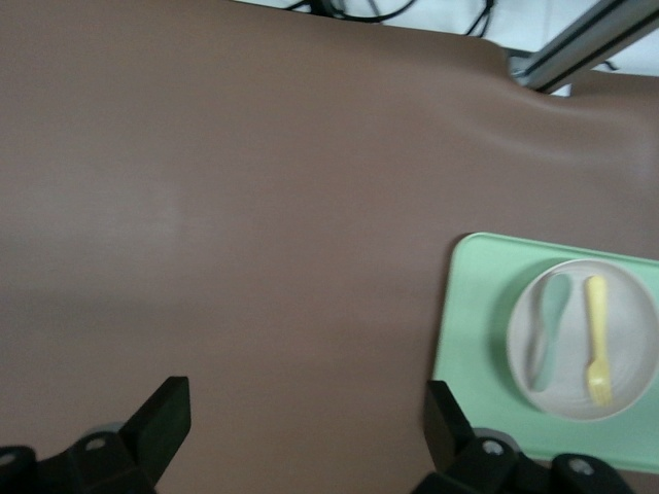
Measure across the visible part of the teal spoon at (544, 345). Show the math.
Real size ≈ 14.3 cm
Opposite edges: (535, 391), (560, 274)
Size in pixels = sqrt((560 - 535)^2 + (391 - 274)^2) = 120 px
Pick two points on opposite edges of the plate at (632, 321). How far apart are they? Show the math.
Real size ≈ 19.1 cm
Opposite edges: (582, 259), (582, 420)
Size in pixels = 420 - 259 = 161 px
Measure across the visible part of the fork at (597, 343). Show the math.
Real size ≈ 15.6 cm
Opposite edges: (594, 276), (600, 405)
Size in pixels = sqrt((600 - 594)^2 + (405 - 276)^2) = 129 px
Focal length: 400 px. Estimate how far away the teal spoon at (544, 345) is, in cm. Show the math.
Depth = focal length * real size / size in pixels = 400 * 14.3 / 120 = 47.7 cm
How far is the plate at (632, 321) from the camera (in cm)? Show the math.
Depth = focal length * real size / size in pixels = 400 * 19.1 / 161 = 47.5 cm
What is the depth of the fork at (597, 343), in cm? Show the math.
Depth = focal length * real size / size in pixels = 400 * 15.6 / 129 = 48.4 cm
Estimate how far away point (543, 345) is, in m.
0.476
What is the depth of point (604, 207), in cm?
50.5
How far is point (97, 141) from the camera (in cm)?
45.7
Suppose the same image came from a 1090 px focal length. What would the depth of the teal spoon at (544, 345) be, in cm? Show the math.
Depth = focal length * real size / size in pixels = 1090 * 14.3 / 120 = 129.9 cm
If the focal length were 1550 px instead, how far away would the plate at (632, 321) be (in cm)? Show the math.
Depth = focal length * real size / size in pixels = 1550 * 19.1 / 161 = 183.9 cm
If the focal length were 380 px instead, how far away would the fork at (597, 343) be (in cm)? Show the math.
Depth = focal length * real size / size in pixels = 380 * 15.6 / 129 = 46.0 cm
